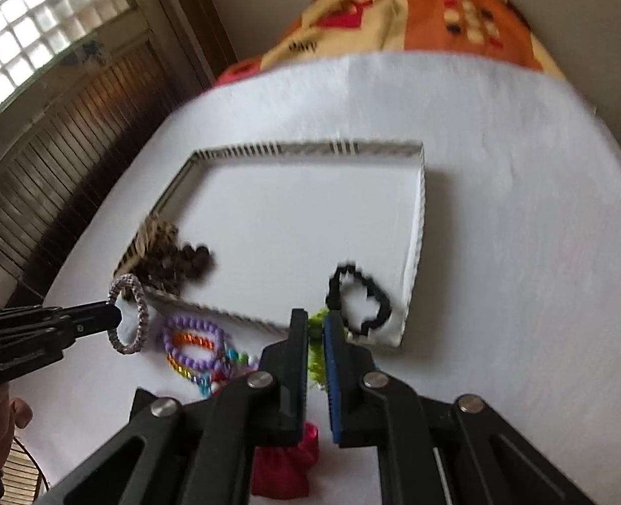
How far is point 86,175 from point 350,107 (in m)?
0.572

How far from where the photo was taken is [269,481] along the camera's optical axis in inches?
7.07

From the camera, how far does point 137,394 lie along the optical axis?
0.799 feet

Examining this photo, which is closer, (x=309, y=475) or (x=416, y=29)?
(x=309, y=475)

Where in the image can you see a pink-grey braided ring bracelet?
(128, 321)

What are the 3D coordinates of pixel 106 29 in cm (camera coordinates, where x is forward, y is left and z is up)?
(44.3, 46.7, 49.9)

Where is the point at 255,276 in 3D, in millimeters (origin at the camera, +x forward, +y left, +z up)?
(310, 56, -24)

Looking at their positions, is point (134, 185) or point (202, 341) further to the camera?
point (134, 185)

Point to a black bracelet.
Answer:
[360, 301]

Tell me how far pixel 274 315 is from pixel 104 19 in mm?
756

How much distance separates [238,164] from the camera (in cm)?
42.7

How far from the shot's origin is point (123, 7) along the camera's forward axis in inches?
18.12

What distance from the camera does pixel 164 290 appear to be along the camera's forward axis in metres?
0.307

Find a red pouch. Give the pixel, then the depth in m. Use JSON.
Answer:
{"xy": [284, 465], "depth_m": 0.184}

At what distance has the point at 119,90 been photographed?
0.550m

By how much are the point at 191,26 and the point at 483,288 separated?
2.968 feet

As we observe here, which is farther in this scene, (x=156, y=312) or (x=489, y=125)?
(x=489, y=125)

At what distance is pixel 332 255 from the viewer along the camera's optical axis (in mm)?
301

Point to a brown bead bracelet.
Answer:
(183, 264)

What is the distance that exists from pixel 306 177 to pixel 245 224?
9.5 centimetres

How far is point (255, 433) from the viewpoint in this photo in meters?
0.066
